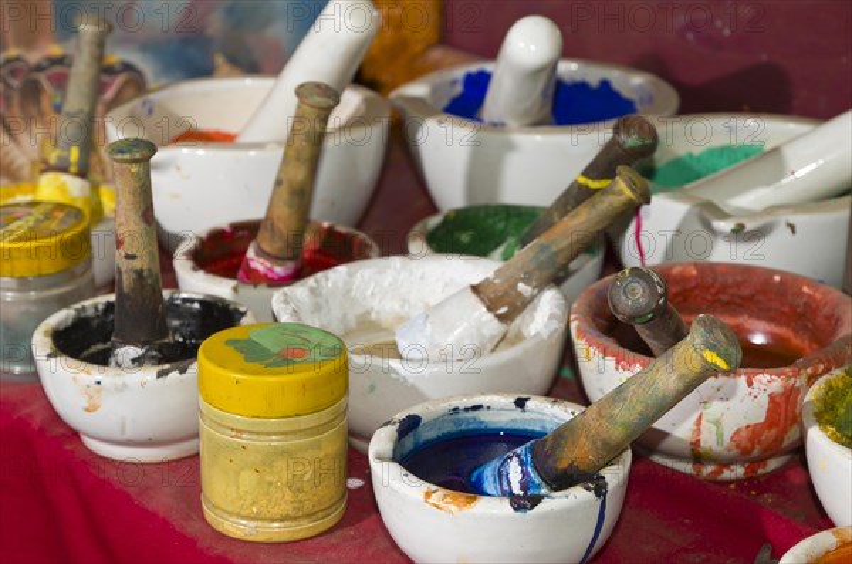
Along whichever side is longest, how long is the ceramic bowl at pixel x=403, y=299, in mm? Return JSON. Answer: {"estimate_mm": 136}
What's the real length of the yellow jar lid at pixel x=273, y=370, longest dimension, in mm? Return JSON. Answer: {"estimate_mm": 62}
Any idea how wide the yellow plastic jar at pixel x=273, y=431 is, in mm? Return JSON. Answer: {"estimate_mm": 62}
